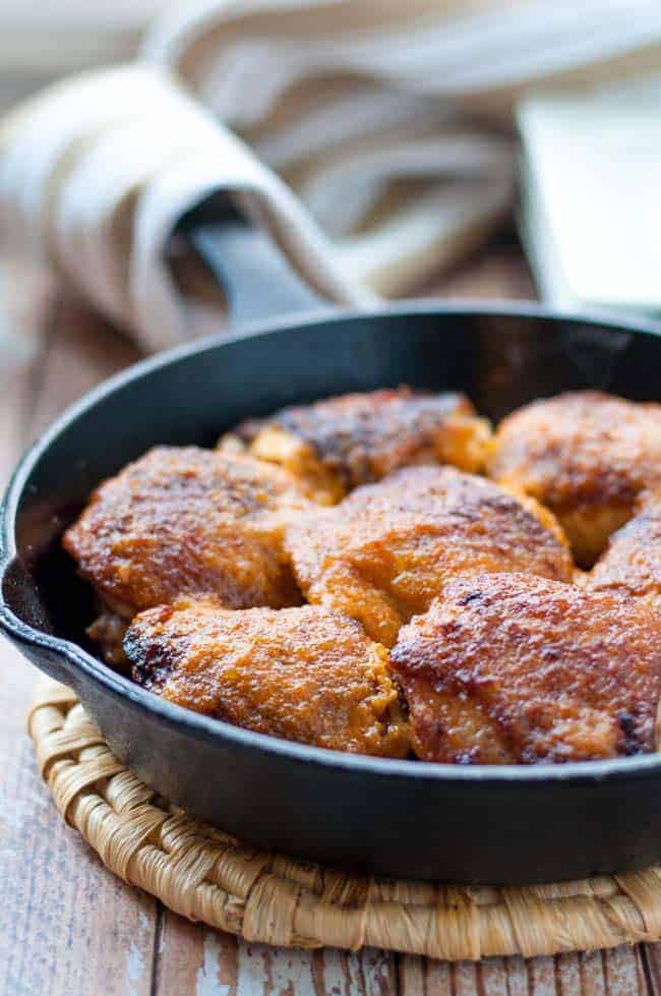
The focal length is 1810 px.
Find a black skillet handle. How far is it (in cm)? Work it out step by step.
Location: (246, 265)
Opposite edges: (193, 210), (291, 311)
Apparent size = sqrt((291 - 193)^2 + (311 - 210)^2) = 141 px
Physical size ≈ 6.0 cm
Distance from the camera = focal length * physical size / apparent size = 1810 * 6.0 / 141 = 77.0 cm
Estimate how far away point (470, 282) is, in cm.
86.3
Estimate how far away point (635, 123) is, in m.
0.828
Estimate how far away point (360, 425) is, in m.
0.616
